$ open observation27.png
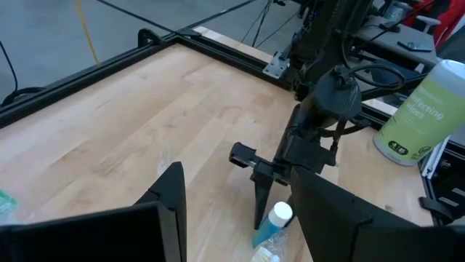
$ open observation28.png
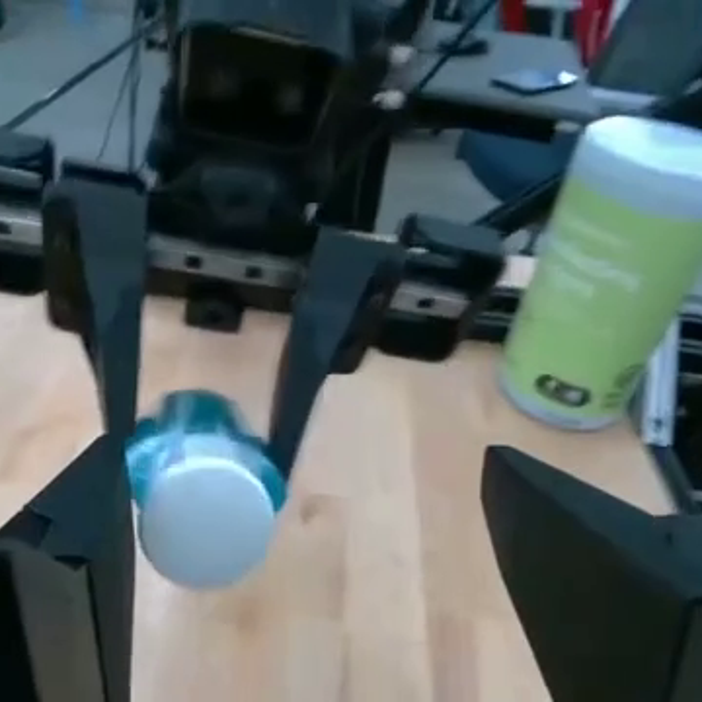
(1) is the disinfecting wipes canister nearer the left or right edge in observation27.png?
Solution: Right
